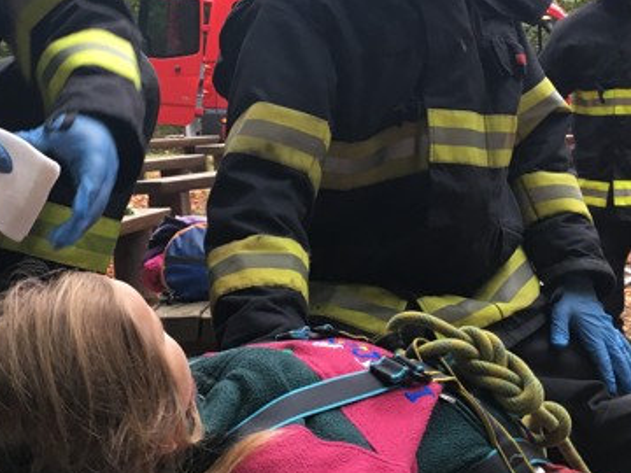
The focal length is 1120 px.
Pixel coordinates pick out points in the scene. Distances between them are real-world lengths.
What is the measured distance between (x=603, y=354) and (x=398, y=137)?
67 cm

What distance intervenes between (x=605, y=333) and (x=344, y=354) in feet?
2.82

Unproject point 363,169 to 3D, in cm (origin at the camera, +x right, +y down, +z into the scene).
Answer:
(11, -16, 265)

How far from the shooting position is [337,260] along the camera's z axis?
266 centimetres

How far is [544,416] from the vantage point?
7.11 ft

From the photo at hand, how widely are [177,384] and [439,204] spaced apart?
0.97 m

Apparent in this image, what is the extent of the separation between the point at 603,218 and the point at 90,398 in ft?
11.6

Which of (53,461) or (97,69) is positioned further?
(97,69)

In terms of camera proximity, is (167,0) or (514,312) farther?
(167,0)

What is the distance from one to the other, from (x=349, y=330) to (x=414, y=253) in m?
0.23

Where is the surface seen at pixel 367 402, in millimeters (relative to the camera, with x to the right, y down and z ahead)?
(85, 280, 1943)

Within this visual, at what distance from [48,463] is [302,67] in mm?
1141

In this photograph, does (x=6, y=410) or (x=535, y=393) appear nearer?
(x=6, y=410)

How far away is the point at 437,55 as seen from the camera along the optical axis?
2.65 meters

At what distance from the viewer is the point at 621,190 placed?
482 cm

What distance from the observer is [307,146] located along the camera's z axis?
247 cm

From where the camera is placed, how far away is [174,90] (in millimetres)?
19922

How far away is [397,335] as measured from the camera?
2210mm

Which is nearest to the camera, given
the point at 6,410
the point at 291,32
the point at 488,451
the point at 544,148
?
the point at 6,410

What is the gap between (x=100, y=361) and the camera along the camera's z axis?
1.70 metres

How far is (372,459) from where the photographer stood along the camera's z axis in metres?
1.74

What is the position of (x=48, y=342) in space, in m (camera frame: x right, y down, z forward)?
(-0.41, 0.16, 1.69)

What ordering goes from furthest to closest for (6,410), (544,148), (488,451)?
(544,148) → (488,451) → (6,410)
